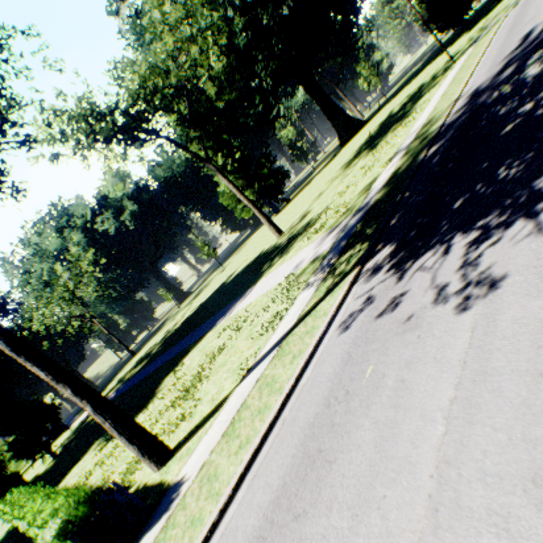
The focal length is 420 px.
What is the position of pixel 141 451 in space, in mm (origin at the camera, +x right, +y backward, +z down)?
(-3796, -11876, 5295)

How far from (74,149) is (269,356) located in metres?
31.0

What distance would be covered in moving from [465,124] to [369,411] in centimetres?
1393

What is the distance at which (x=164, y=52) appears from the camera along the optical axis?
117ft

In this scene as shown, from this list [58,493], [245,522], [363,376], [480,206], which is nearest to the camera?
[245,522]

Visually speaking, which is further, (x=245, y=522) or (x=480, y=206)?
(x=480, y=206)

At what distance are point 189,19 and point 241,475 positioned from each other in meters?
34.9

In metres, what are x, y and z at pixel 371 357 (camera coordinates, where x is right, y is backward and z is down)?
(1.85, -7.68, 1.63)

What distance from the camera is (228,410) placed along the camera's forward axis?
11165mm

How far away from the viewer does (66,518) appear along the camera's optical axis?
29.0ft

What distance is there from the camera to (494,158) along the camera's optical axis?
1102 cm

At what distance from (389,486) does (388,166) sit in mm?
19247

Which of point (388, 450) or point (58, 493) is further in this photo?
point (58, 493)

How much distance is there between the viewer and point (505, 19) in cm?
3298

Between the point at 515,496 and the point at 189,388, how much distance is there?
1551 cm

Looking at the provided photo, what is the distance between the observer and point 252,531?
6.15 meters

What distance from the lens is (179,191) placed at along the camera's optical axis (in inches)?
2999

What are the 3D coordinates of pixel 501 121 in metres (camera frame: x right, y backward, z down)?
(6.91, -13.12, -4.40)

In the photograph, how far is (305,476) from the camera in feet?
20.6

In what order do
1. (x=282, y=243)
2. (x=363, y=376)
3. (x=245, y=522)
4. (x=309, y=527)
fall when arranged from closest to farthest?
(x=309, y=527) < (x=245, y=522) < (x=363, y=376) < (x=282, y=243)

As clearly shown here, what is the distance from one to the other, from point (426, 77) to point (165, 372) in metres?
42.1

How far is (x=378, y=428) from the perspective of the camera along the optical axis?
582cm

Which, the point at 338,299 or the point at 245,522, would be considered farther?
the point at 338,299
